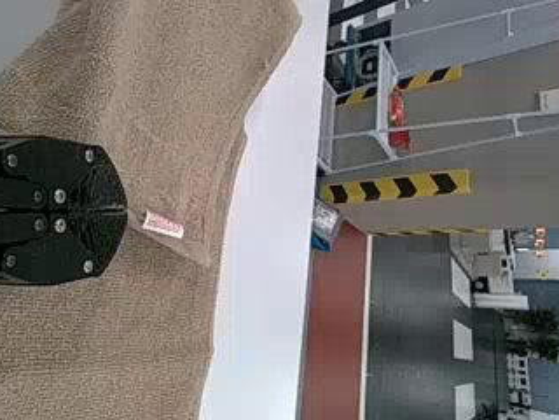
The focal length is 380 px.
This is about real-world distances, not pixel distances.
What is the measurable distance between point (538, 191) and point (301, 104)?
1.865m

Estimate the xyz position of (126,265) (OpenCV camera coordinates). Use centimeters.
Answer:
(-9.3, 3.3, 22.4)

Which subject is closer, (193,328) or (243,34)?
(193,328)

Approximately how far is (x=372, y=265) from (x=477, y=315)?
20.518 feet

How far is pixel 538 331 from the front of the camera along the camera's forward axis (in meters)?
11.856

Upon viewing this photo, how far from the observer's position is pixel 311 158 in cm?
46.2

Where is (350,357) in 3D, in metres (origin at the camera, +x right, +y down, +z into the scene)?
(0.486, 1.027, 2.673)

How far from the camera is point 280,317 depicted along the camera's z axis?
0.381 meters

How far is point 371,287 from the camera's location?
3.128m

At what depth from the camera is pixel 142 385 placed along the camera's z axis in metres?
0.225

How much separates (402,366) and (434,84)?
266.2cm

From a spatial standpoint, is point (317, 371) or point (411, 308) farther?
point (411, 308)

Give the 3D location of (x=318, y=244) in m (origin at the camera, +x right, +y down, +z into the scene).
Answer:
(0.212, 0.188, 2.115)

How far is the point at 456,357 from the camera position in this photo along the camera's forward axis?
19.203ft

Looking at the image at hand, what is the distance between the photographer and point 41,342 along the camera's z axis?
179 millimetres

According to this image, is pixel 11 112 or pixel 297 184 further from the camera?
pixel 297 184

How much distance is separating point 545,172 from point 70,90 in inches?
78.67

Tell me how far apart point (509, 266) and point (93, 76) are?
377.83 inches

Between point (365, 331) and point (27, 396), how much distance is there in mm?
2963

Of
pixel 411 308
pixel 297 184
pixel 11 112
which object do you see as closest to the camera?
pixel 11 112

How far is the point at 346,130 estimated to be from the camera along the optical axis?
2.343 metres

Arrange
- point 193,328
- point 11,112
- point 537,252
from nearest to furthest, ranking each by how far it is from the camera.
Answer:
point 11,112
point 193,328
point 537,252

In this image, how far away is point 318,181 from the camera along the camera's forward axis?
7.608 feet
